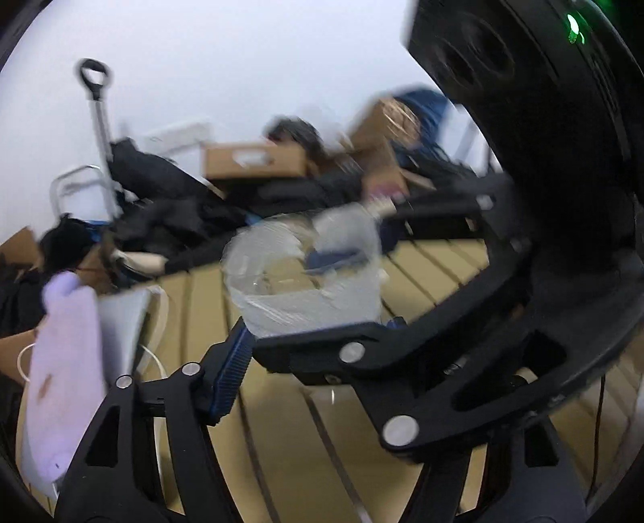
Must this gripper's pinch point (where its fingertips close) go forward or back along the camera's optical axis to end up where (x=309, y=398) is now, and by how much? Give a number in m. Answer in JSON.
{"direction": "forward", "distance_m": 0.056}

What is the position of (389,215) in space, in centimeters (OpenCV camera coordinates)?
(3.6, -2.2, 12.5)

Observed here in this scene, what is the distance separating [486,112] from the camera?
0.224 ft

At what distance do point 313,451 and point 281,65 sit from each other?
3.243 feet

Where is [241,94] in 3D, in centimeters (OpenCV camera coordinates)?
(-27.0, -55.5, 67.9)

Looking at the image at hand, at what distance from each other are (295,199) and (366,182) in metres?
0.227

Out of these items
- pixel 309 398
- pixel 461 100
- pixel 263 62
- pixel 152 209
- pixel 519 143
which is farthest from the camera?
pixel 263 62

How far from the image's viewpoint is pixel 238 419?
6.61 inches

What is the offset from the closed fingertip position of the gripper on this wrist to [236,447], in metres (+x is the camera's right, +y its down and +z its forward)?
(-0.066, 0.116, 0.014)

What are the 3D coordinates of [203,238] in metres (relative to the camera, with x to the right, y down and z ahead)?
(-0.211, -0.035, 0.412)

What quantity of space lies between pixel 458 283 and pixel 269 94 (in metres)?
0.818

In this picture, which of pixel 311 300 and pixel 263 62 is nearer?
pixel 311 300

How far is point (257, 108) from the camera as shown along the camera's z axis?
2.377 ft

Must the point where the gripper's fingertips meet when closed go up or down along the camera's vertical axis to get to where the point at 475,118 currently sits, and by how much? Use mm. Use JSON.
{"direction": "up", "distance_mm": 97}

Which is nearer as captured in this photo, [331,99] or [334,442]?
[334,442]

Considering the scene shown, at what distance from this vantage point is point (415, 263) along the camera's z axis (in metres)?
0.342

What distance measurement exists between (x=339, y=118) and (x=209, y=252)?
0.735 metres

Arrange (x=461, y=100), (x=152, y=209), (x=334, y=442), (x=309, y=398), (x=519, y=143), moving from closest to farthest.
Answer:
1. (x=519, y=143)
2. (x=461, y=100)
3. (x=334, y=442)
4. (x=309, y=398)
5. (x=152, y=209)

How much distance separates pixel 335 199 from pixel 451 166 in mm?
346

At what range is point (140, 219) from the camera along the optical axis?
1.345 feet

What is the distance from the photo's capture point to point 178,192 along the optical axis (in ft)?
1.762

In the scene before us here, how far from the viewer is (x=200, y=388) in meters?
0.071

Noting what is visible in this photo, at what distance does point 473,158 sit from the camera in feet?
3.401

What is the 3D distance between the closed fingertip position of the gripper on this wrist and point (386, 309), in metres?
0.162

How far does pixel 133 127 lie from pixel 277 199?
2.223 feet

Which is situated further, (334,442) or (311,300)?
(334,442)

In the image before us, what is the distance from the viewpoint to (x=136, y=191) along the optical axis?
0.501 m
